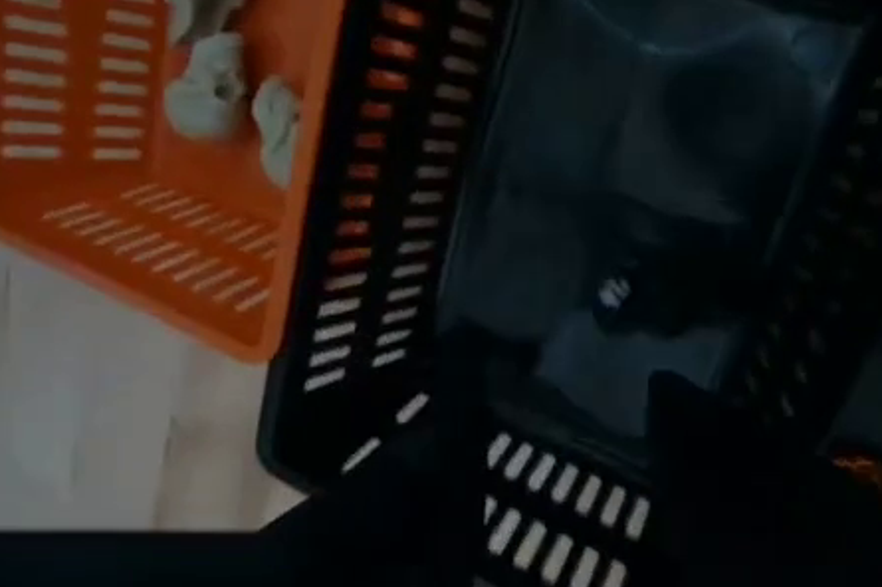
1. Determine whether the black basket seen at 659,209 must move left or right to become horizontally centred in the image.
Left.
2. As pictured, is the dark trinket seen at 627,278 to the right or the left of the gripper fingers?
Right.
